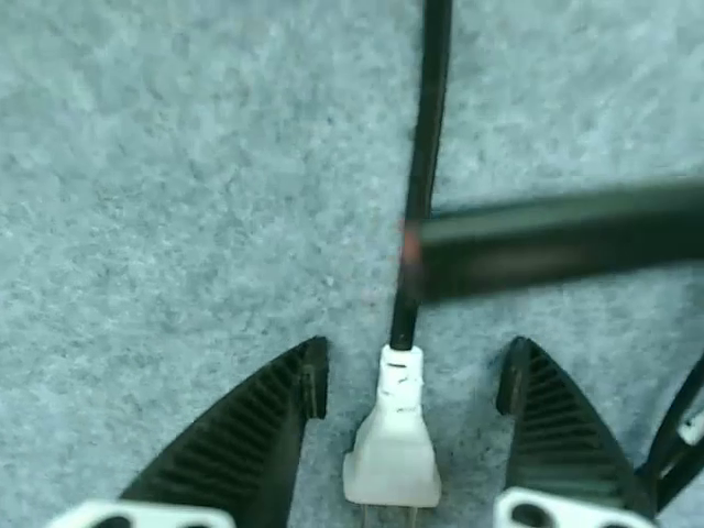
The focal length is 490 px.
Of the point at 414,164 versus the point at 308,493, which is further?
the point at 308,493

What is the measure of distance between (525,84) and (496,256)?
0.041 m

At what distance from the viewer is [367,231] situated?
12.5 cm

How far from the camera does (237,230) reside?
4.89 inches

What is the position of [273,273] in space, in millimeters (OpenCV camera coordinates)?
(-24, 2, 128)

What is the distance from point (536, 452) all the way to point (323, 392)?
1.97 inches

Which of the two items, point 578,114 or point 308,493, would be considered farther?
point 308,493

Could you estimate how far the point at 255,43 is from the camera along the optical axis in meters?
0.112

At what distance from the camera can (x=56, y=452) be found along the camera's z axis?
0.142 metres

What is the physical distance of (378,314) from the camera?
132mm

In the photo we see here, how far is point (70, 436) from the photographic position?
0.462ft

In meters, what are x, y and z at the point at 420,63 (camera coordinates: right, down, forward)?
(0.012, -0.046, 0.114)

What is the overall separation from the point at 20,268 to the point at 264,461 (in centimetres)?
8.5

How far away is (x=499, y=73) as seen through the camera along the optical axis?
0.378ft

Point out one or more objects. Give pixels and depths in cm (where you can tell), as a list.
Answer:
- thin black cord (428,132)
- small white two-prong plug (395,446): 13.1 cm

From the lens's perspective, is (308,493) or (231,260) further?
(308,493)

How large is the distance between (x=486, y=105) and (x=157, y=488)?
0.103 meters

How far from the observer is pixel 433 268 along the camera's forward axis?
12.4cm
